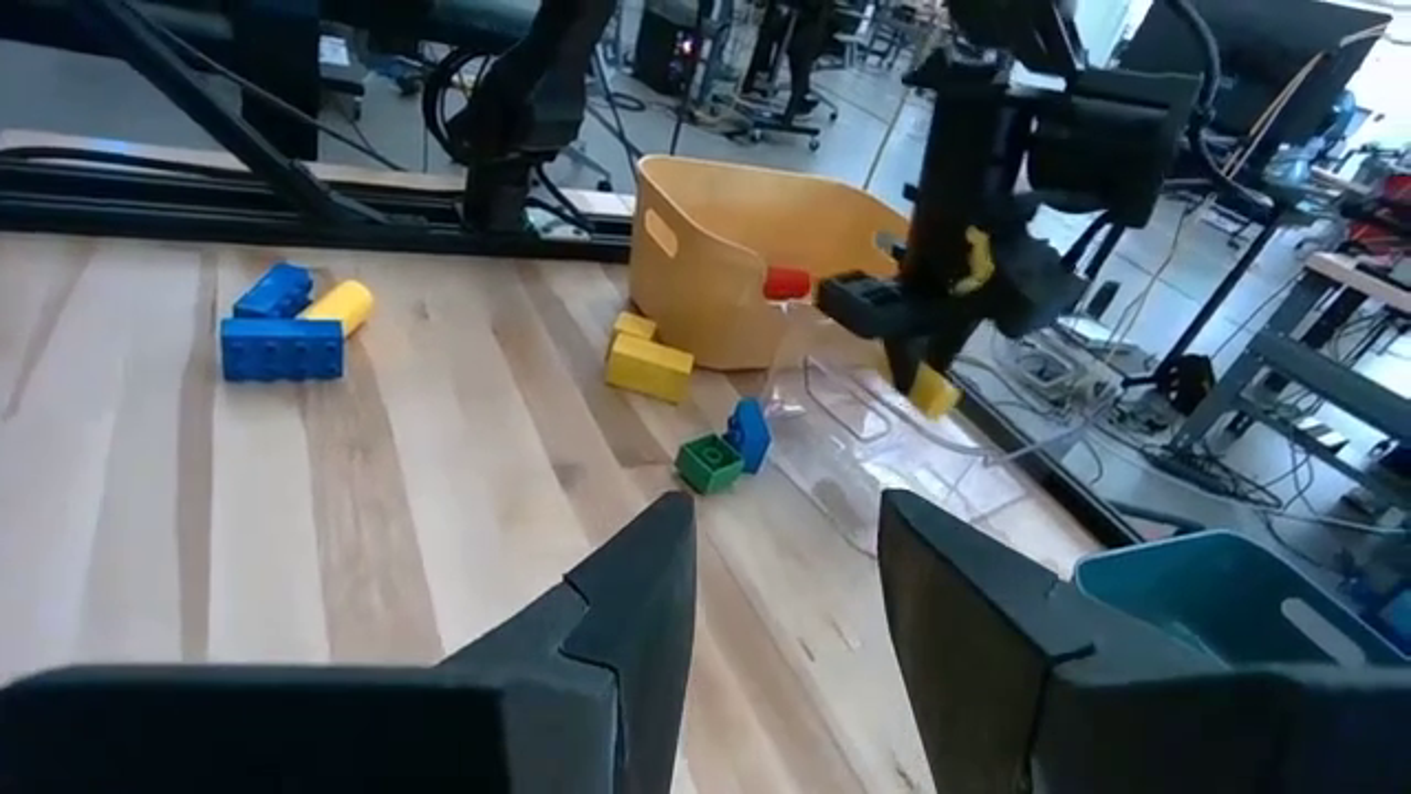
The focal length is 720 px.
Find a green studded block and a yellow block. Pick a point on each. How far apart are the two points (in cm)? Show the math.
Green studded block: pixel (708, 459), depth ≈ 47.4 cm
Yellow block: pixel (649, 367), depth ≈ 53.8 cm
Gap in the image plane ≈ 7.8 cm
Depth gap = 53.8 - 47.4 = 6.4 cm
Total distance = √(gap in the image plane² + depth gap²) = √(7.8² + 6.4²) = 10.1 cm
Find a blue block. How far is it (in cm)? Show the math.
Pixel: (272, 349)
Edge pixels: (282, 320), (282, 380)
Size in the image = 380 - 320 = 60 px
Physical size ≈ 3.8 cm
Depth = focal length × physical size / size in the image = 720 × 3.8 / 60 = 45.6 cm
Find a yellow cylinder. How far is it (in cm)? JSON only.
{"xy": [345, 307], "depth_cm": 48.6}
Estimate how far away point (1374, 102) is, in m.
3.198
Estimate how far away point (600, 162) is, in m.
3.420
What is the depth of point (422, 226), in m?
0.617
